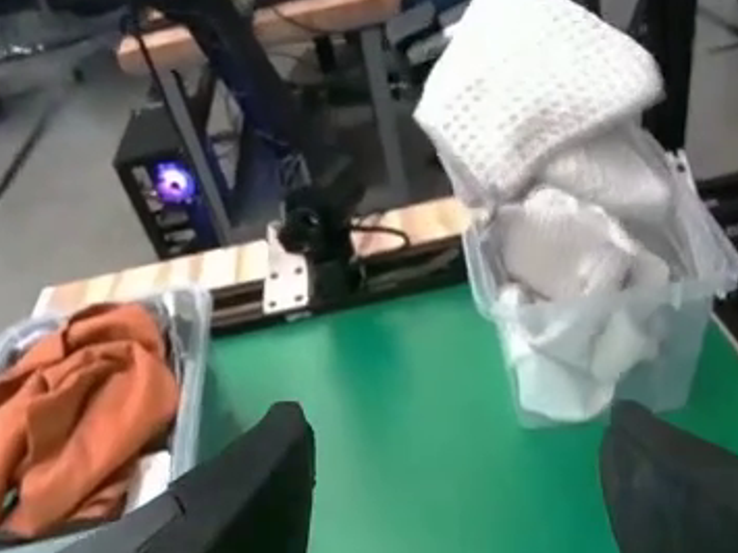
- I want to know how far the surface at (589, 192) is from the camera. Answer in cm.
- approximately 46.2cm
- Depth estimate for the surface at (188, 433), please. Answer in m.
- approximately 0.450m
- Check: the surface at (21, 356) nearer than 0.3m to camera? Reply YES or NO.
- NO
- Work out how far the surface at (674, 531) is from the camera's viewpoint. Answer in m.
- approximately 0.079m
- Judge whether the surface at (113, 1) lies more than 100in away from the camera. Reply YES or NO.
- YES
